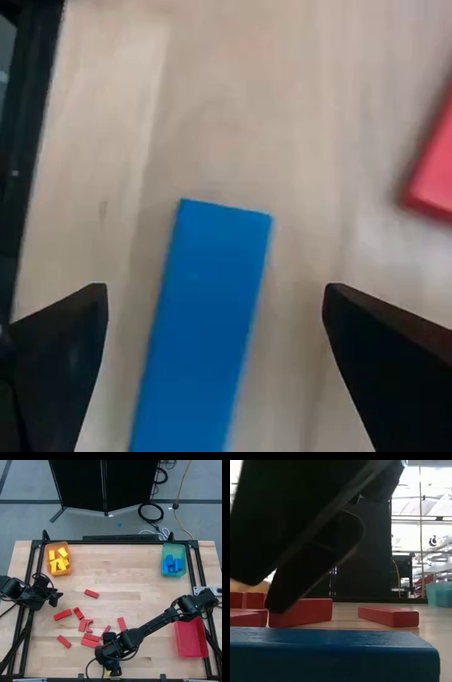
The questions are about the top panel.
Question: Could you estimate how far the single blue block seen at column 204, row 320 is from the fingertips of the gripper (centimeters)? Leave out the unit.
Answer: 1.2

